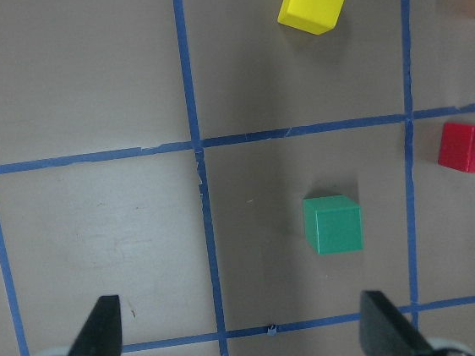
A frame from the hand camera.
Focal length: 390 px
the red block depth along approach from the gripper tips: 27.3 centimetres
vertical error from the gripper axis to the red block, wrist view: up: 3.7 centimetres
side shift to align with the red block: right: 26.2 centimetres
